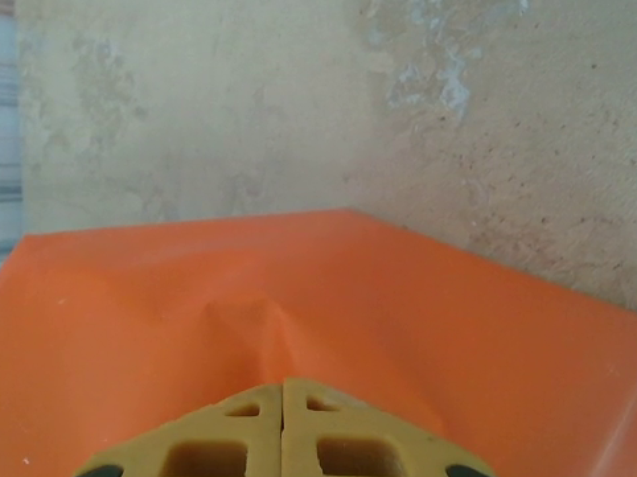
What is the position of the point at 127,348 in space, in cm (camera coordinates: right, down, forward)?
(-4.5, 2.6, 12.0)

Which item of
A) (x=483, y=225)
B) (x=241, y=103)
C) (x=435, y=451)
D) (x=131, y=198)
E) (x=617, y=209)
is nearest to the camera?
(x=435, y=451)

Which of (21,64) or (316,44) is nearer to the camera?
(316,44)

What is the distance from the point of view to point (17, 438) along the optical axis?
0.119 metres

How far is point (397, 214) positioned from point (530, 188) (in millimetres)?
63

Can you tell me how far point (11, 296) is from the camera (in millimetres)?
129

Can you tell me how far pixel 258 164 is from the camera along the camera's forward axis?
0.312 meters

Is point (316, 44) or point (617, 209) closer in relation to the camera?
point (617, 209)

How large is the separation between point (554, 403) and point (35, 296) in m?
0.136

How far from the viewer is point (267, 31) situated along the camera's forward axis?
0.966 feet

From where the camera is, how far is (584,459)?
13.1 cm

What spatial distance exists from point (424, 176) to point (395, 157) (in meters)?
0.018

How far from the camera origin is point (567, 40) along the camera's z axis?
0.194 meters

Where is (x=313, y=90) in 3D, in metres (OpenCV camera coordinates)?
(-0.003, -0.080, 0.277)

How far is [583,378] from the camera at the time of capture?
0.151 meters

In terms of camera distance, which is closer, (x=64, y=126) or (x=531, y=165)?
(x=531, y=165)

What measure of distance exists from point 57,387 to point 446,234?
0.170 metres

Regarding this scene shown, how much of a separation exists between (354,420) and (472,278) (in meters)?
0.135

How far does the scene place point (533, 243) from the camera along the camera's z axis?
0.695 ft

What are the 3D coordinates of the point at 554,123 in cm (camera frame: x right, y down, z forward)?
(8.9, -4.4, 20.1)

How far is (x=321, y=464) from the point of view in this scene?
0.241 feet

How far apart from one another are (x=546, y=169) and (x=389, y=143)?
7.3cm

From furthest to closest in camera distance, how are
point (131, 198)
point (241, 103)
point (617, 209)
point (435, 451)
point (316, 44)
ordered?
point (131, 198), point (241, 103), point (316, 44), point (617, 209), point (435, 451)
